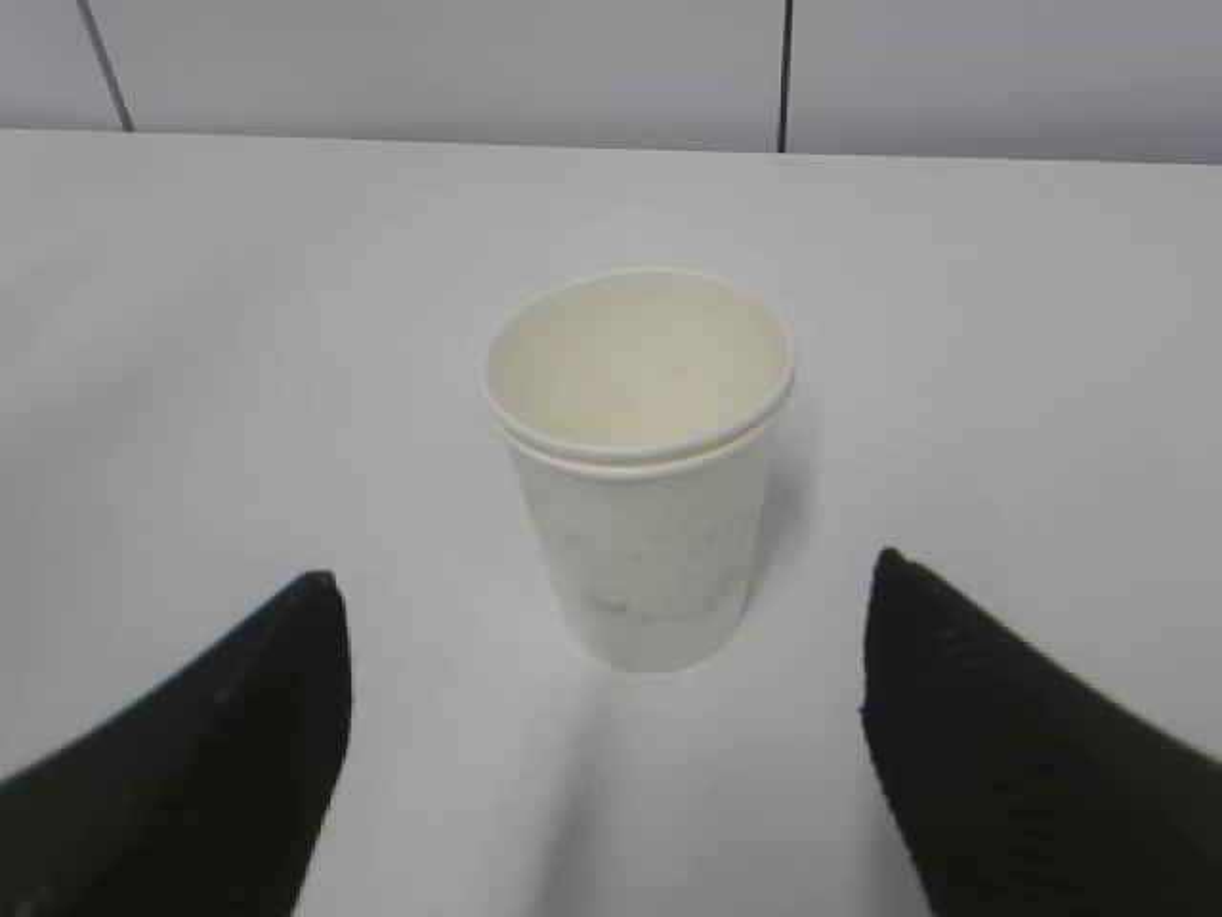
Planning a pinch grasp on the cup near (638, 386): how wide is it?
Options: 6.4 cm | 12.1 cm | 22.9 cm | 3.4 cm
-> 6.4 cm
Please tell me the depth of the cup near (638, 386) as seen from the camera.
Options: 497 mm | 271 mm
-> 271 mm
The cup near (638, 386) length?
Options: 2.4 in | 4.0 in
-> 4.0 in
